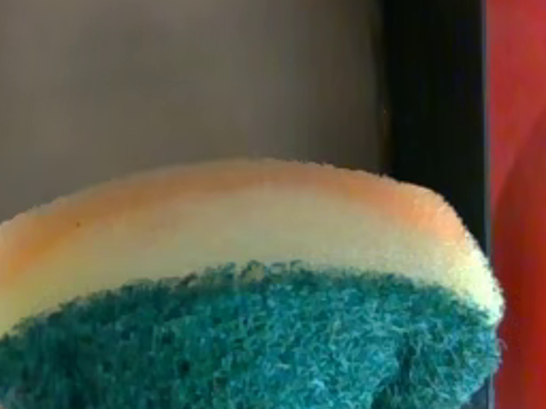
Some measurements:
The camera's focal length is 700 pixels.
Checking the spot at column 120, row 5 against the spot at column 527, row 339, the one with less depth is the spot at column 120, row 5.
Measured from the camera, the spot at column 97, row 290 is 6.0 cm away.
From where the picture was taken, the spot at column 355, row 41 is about 17.0 cm away.
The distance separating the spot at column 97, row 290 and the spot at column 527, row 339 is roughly 15.7 cm.
